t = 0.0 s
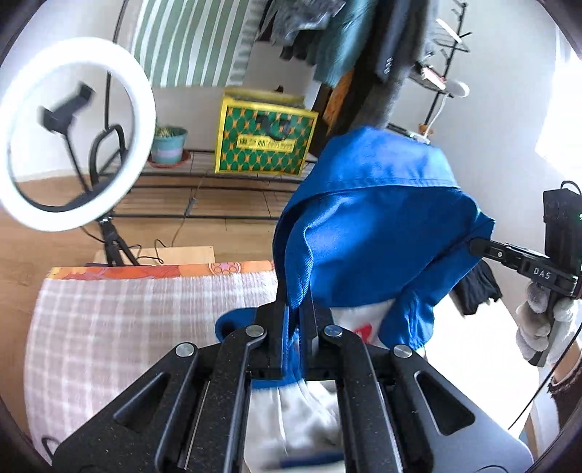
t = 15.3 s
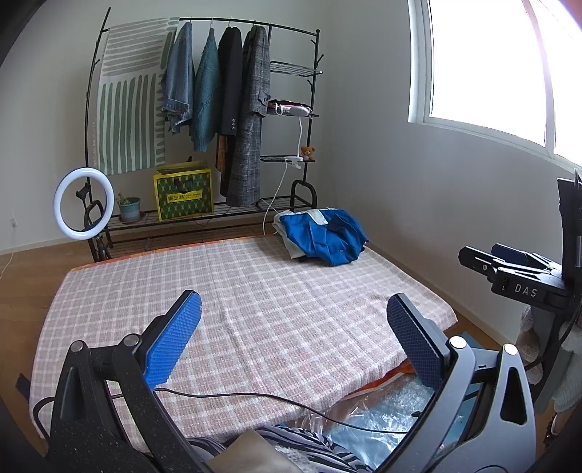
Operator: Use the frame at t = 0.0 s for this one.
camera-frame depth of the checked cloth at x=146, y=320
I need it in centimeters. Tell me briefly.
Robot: Somewhere near 25.8 cm.
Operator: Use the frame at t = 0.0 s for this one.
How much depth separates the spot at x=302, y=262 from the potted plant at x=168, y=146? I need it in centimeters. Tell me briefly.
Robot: The potted plant at x=168, y=146 is 56.0 cm farther back.
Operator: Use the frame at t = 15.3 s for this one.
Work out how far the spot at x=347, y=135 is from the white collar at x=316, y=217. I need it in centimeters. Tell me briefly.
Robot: Estimated: 109.9 cm.
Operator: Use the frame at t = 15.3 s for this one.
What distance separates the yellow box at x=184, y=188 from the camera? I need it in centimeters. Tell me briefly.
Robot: About 111.3 cm.
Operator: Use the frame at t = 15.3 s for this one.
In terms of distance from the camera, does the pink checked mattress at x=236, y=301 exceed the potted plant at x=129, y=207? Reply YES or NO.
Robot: NO
